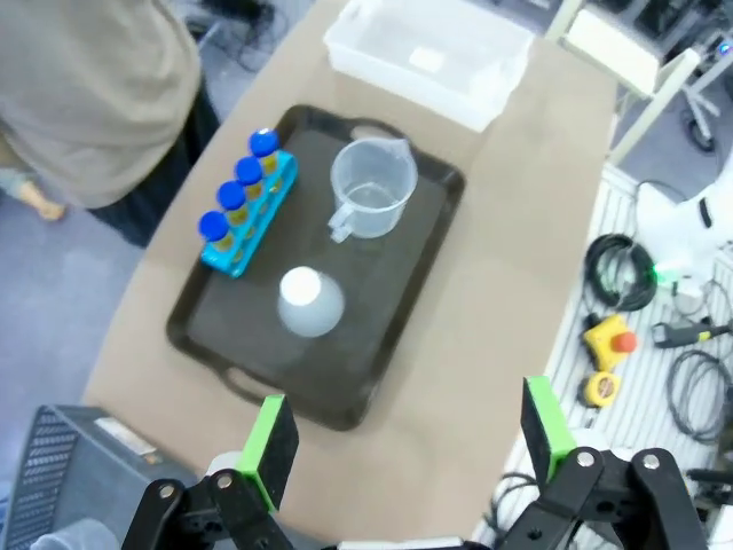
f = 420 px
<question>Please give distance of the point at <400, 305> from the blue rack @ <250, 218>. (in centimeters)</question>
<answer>About 22.6cm.</answer>
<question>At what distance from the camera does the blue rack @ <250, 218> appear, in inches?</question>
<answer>About 19.9in.</answer>
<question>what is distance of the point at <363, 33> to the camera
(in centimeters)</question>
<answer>About 64.5cm.</answer>
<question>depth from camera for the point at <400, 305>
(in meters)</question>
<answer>About 0.552m.</answer>
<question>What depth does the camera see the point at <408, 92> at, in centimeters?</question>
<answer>About 60.0cm.</answer>
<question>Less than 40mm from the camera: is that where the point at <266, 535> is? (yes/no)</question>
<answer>No.</answer>
